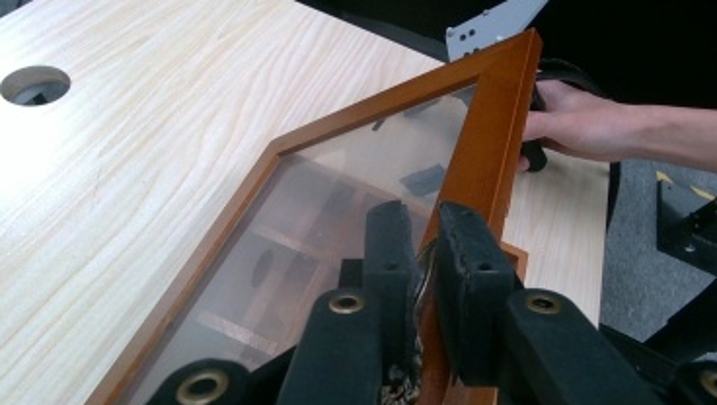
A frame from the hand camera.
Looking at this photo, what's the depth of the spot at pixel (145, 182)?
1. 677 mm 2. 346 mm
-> 2. 346 mm
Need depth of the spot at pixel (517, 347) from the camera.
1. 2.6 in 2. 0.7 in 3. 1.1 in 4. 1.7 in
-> 1. 2.6 in
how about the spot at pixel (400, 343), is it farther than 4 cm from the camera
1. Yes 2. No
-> 1. Yes
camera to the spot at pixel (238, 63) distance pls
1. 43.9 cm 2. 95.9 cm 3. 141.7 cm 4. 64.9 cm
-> 1. 43.9 cm
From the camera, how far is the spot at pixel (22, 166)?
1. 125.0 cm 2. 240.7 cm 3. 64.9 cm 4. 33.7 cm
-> 4. 33.7 cm
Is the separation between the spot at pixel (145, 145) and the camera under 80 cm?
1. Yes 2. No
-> 1. Yes
